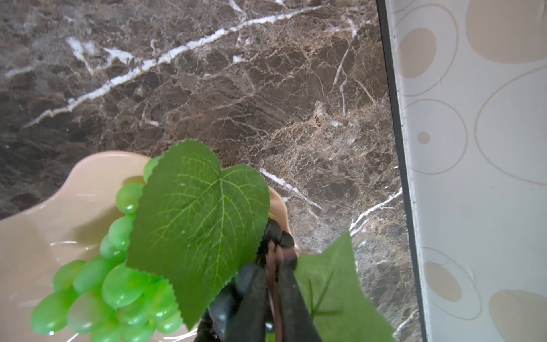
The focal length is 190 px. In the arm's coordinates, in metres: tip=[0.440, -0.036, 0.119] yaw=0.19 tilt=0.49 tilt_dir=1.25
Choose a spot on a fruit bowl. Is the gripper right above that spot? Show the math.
Fruit bowl: at (54, 234)
Going straight down, the gripper lands at: (265, 265)
Gap right in the image ≈ -0.127 m
Gap up in the image ≈ 0.011 m
Image right, in the arm's axes = (cos(yaw), sin(yaw)) = (cos(0.19), sin(0.19)) = (0.982, 0.189)
Image up, in the arm's axes = (-sin(yaw), cos(yaw)) = (-0.189, 0.982)
Move = gap right × image right + gap up × image up = -0.127 × (0.982, 0.189) + 0.011 × (-0.189, 0.982) = (-0.127, -0.013) m
New position = tip + move = (0.440, -0.036) + (-0.127, -0.013) = (0.313, -0.049) m
Length of the move = √((-0.127)² + (-0.013)²) = 0.128 m
Lined up (within 0.02 m)? 0.128 ≥ 0.02, so no
